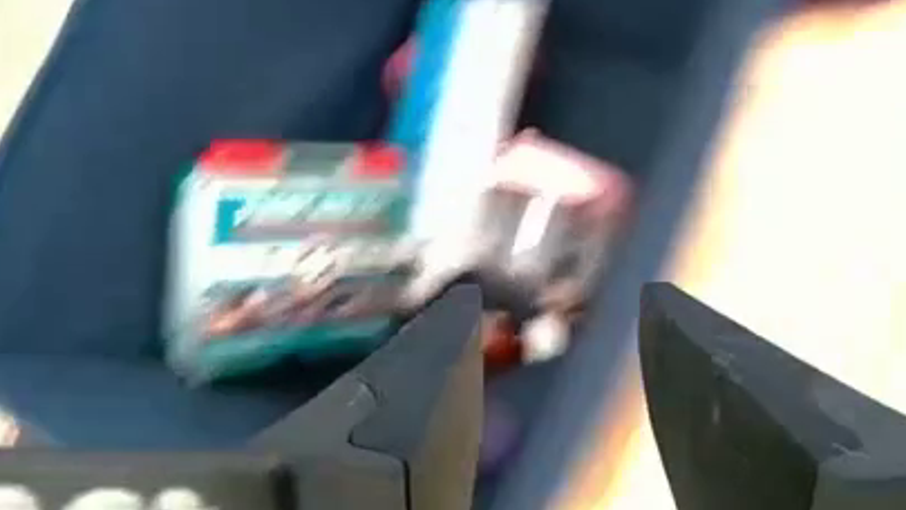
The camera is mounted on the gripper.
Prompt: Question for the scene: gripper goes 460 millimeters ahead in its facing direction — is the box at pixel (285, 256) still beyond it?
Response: No

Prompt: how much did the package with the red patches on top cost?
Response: can't tell from the photo

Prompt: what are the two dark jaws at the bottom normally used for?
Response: They're gripper fingers, used to grasp and pick up objects.

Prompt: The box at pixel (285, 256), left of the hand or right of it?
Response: Left

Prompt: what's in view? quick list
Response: dark gripper jaws, dark blue bin or fabric-like surface, white/green/red package, blue and white item, pinkish package, some small blurry items

